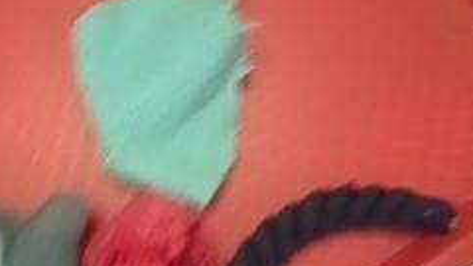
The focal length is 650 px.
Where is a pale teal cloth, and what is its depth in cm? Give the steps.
Position in the image: (160, 50)
Edges: (78, 60), (238, 90)
Size in the image = √((238 − 78)² + (90 − 60)²) = 163 px
Real size ≈ 6.6 cm
Depth = focal length × real size / size in the image = 650 × 6.6 / 163 = 26.3 cm
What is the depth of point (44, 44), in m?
0.287
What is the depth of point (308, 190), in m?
0.267
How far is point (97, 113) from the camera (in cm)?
26.1
